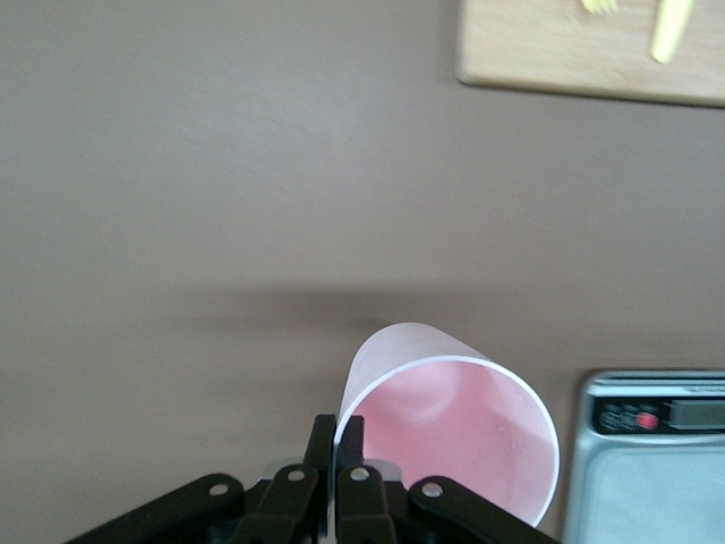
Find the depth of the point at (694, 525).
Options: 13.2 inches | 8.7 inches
13.2 inches

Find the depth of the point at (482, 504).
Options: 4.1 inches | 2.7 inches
4.1 inches

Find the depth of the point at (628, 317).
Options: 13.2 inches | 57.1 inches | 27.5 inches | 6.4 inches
13.2 inches

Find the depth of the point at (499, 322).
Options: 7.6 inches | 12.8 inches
12.8 inches

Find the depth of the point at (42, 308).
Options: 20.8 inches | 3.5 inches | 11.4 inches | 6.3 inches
11.4 inches

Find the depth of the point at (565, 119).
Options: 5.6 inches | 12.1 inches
12.1 inches

